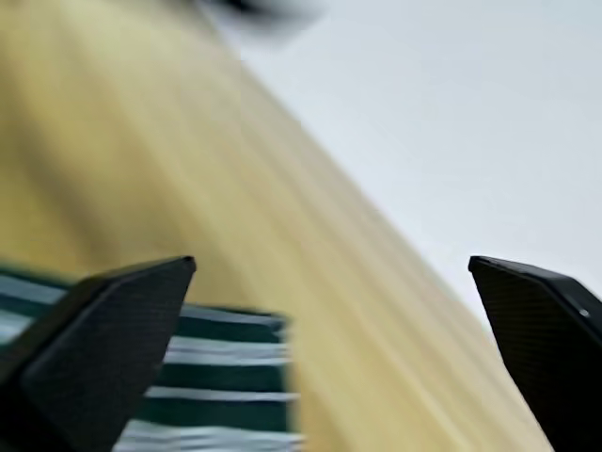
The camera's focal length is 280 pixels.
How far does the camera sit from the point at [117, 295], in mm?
62

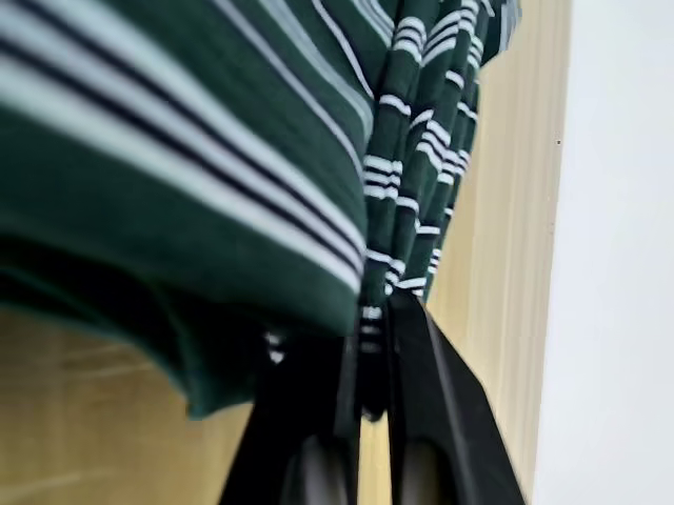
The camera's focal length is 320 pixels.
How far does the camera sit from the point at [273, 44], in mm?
78

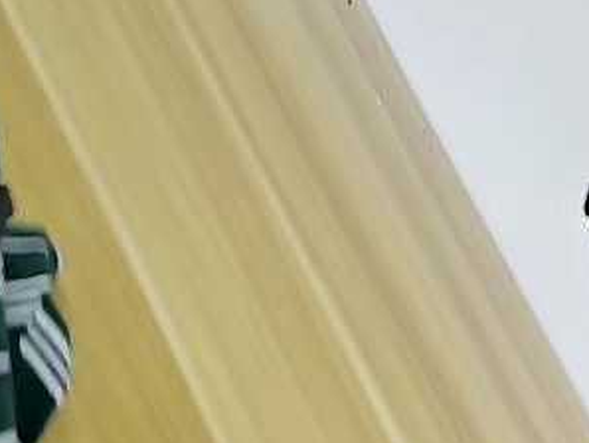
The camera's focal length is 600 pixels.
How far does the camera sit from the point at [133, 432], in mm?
192

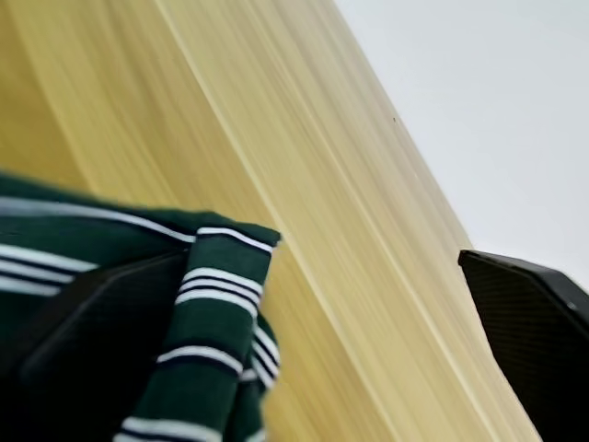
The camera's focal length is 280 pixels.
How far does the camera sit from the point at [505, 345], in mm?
72

